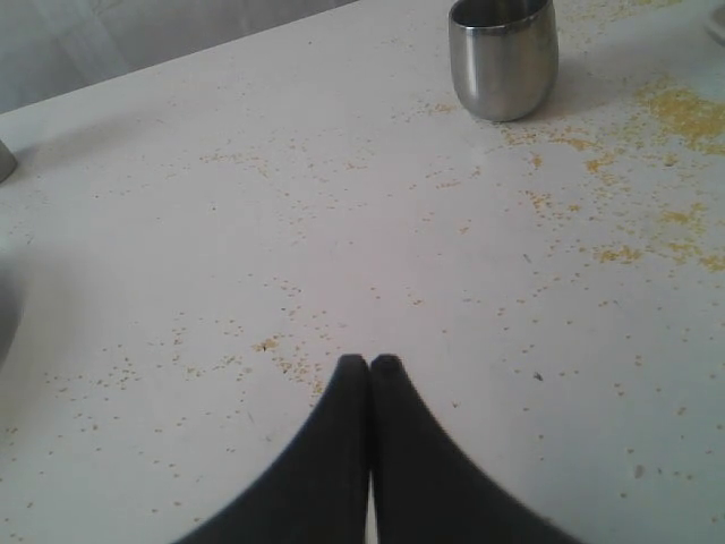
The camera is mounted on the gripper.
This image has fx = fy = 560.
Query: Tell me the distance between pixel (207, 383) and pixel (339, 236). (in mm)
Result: 123mm or so.
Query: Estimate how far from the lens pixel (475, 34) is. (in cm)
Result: Around 36.1cm.
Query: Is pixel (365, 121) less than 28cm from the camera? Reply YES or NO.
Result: NO
